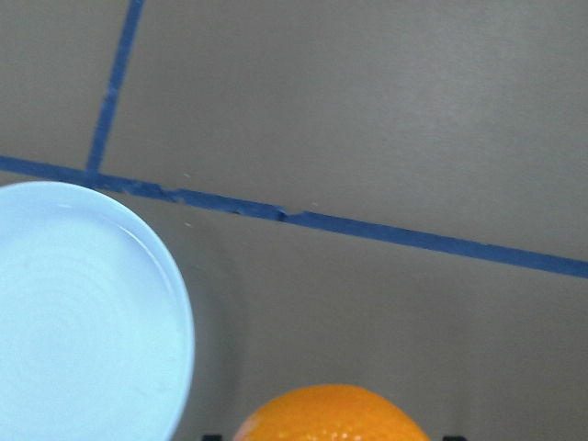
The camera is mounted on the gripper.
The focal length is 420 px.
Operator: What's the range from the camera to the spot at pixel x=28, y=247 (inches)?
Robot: Around 10.5 inches
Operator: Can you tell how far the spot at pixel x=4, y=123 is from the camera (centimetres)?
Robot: Around 28.7 centimetres
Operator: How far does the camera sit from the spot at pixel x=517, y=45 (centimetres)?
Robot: Around 27.9 centimetres
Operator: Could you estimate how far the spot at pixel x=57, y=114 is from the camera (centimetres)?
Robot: Around 28.7 centimetres
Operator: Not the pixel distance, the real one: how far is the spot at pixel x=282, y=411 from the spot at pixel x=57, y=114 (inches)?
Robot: Around 9.5 inches
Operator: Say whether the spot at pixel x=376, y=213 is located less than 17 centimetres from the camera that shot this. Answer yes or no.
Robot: No
